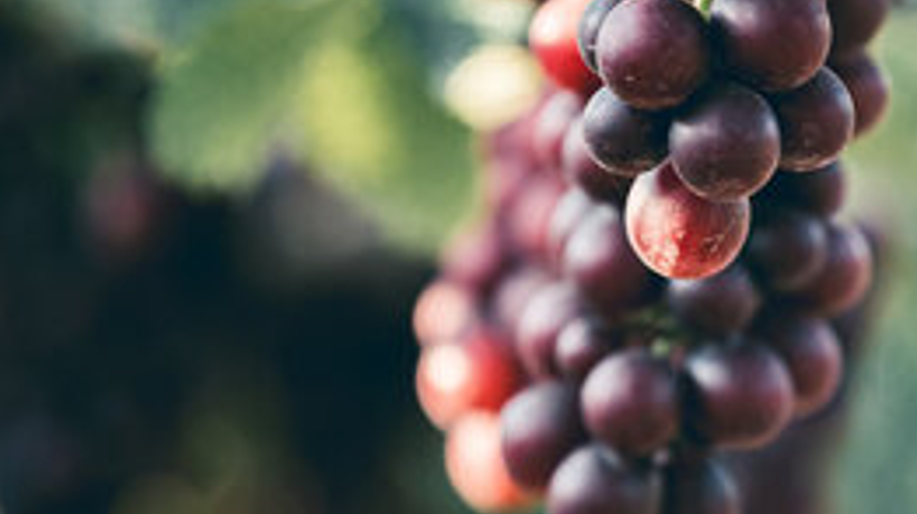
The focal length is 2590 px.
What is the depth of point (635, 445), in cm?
37.6
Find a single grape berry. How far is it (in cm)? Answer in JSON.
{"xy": [684, 225], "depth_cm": 34.7}
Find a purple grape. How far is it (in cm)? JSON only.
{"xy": [726, 145], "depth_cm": 33.8}
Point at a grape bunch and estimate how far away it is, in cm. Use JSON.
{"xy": [628, 340], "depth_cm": 39.1}
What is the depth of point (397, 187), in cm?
54.6
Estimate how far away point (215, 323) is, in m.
0.74
